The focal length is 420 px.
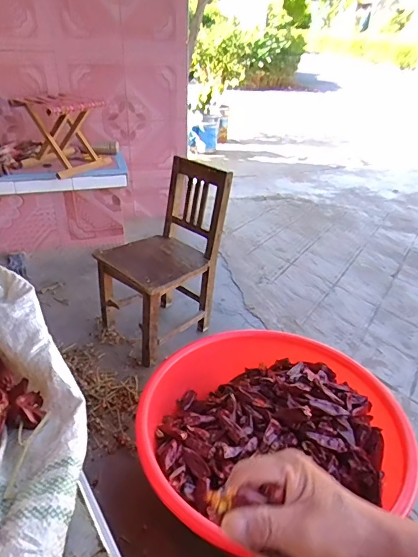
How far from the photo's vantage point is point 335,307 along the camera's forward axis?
1473mm

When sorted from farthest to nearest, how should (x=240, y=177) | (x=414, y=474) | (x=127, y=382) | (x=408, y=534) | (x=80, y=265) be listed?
(x=240, y=177), (x=80, y=265), (x=127, y=382), (x=414, y=474), (x=408, y=534)

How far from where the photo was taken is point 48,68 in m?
1.49

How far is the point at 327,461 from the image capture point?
88.9 centimetres

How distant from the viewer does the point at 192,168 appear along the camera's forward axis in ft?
3.98

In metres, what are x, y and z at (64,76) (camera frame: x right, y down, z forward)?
(-0.523, -0.734, 1.518)

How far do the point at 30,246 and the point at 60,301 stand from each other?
335mm

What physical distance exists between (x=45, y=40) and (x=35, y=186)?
1.651 feet

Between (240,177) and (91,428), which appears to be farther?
(240,177)

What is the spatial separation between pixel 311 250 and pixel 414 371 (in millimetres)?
663

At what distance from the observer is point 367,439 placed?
36.20 inches

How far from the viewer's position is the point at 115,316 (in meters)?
1.48

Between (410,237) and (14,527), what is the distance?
5.385 feet

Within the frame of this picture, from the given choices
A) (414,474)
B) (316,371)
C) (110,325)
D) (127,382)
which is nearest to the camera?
(414,474)

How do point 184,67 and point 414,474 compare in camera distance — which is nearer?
point 414,474

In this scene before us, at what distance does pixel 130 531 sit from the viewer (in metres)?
0.90

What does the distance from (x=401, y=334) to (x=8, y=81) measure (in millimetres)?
1622

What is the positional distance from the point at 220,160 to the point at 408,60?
130.9 centimetres

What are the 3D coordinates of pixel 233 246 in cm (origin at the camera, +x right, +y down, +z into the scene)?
(10.3, -13.7, 177.9)

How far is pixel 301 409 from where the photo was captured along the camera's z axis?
94.3 cm

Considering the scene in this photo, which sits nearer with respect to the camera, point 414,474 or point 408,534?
point 408,534

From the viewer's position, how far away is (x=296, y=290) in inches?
61.71

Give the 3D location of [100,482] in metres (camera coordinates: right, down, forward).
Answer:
(-0.262, 0.492, 1.008)
